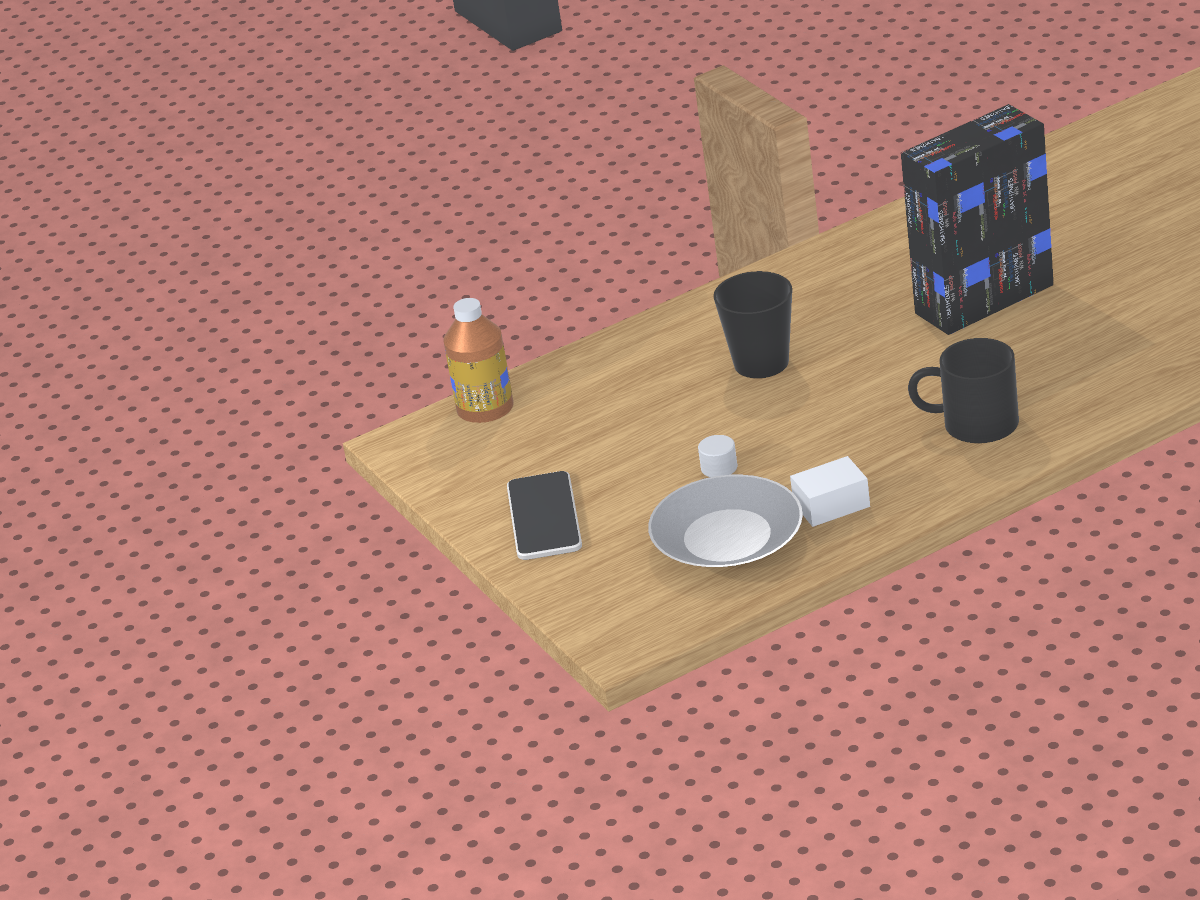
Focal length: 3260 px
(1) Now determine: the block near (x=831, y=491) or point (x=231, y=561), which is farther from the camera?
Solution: Point (x=231, y=561)
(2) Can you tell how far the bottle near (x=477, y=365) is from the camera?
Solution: 12.0 feet
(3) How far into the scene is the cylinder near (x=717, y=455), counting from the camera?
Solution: 11.6 feet
